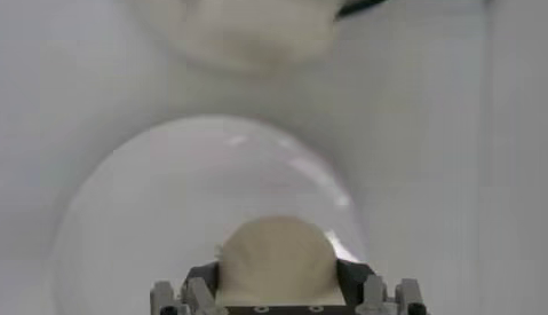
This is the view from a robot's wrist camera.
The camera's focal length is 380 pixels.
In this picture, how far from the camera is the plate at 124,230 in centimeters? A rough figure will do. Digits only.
36

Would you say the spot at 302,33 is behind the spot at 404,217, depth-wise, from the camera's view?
No.

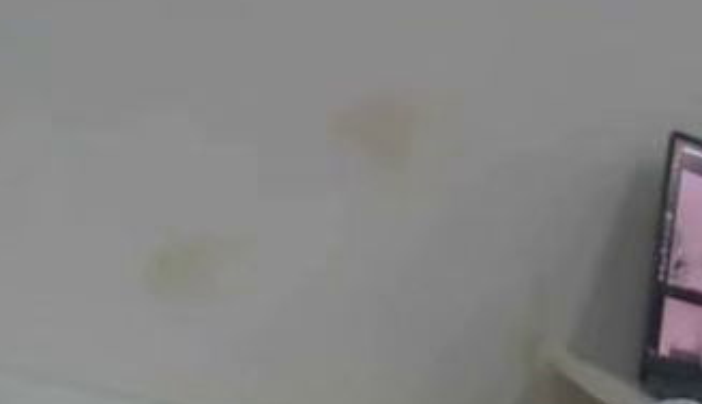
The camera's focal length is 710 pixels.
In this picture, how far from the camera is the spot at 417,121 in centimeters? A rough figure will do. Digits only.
71

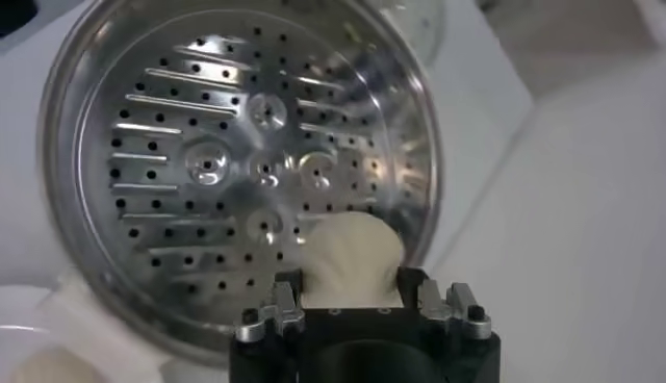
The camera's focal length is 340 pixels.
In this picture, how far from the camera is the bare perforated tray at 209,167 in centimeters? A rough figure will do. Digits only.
29

